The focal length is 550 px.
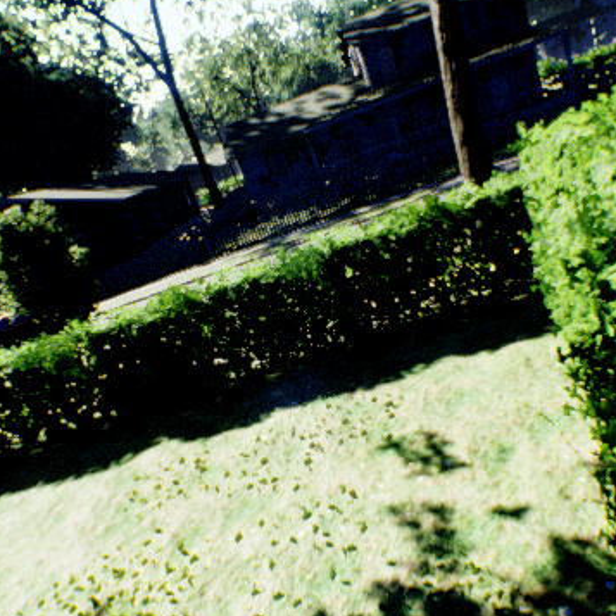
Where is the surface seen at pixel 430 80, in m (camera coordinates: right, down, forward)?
(6.84, -12.75, 31.35)

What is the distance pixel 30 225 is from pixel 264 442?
9616mm

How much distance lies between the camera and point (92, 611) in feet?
20.9

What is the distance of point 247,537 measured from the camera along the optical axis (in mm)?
6673

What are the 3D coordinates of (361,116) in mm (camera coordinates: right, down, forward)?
(3503, -12636, 36841)

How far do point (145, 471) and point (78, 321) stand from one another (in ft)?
14.1

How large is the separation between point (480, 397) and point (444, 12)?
29.4ft

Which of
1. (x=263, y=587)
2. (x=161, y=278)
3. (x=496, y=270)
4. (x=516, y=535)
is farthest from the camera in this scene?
(x=161, y=278)

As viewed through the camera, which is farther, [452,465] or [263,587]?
[452,465]

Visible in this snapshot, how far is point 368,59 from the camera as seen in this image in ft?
118

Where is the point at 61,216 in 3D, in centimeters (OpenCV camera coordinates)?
(-1414, -522, 3146)

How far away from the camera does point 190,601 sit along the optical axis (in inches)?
236

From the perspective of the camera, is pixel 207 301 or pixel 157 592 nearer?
pixel 157 592

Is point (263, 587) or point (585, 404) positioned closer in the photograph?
point (585, 404)

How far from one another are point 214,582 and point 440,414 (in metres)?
3.68

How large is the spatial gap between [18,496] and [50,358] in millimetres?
2605

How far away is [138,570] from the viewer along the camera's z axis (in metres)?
6.80

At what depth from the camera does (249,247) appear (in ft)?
90.5

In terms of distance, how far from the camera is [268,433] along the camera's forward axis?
8956 millimetres

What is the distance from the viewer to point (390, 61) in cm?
3610

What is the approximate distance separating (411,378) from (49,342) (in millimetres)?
7158

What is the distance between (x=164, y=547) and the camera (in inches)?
278

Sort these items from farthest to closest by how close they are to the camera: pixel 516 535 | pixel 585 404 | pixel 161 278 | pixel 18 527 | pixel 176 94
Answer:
pixel 176 94 → pixel 161 278 → pixel 18 527 → pixel 516 535 → pixel 585 404
